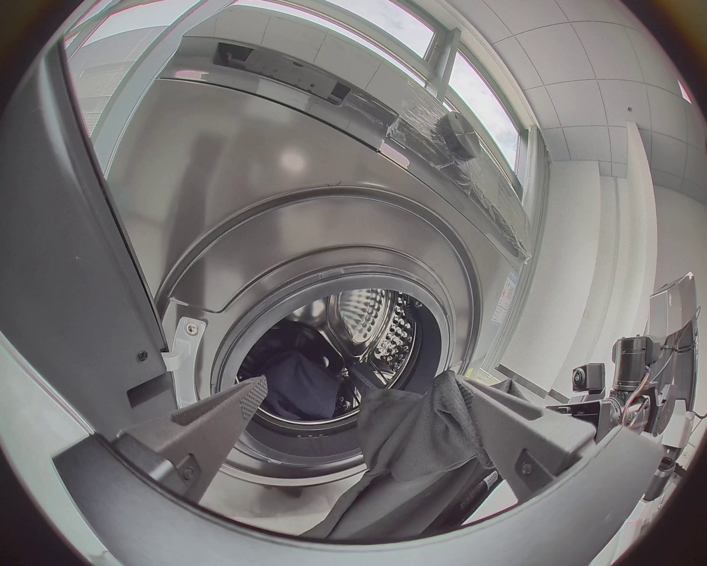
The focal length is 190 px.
> I'm checking: the surface at (529,309) further than 1000 mm from the camera?
Yes
> Judging from the image, how far is the surface at (303,399) from the surface at (325,269) (mm)?
301
> Quick one: the surface at (203,409) or the surface at (298,225), which is farther out from the camera?
surface at (298,225)
> Please tell me the depth of the surface at (303,399) as seen from the camera. In mm, please.
332
> Where along the depth axis is the surface at (211,225), counting from the camera (mm)?
115
